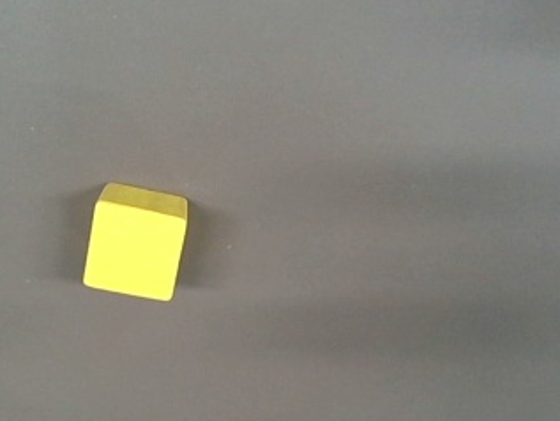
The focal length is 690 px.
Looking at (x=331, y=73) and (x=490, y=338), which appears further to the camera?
(x=490, y=338)

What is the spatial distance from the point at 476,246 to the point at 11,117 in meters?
0.29

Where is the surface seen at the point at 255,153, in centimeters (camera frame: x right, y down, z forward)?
(-1.5, -3.3, 40.7)

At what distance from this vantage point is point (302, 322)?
1.437 feet

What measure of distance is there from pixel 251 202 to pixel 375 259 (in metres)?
0.09

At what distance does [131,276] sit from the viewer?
36.7 centimetres

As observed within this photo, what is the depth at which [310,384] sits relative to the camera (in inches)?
17.71

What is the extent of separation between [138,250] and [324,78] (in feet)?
0.47

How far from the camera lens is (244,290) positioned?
1.403 ft

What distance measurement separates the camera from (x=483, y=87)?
0.41 meters

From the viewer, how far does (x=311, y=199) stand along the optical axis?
0.42 metres

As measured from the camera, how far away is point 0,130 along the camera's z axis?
38.6 centimetres

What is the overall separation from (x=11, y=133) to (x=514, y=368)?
1.169 feet

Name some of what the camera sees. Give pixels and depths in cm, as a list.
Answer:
- small bright yellow block [136,243]: 36.2 cm

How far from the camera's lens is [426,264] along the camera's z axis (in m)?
0.44

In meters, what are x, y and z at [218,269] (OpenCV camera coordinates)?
(-0.039, 0.037, 0.422)

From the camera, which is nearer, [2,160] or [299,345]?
[2,160]

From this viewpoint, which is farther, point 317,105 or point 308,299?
point 308,299
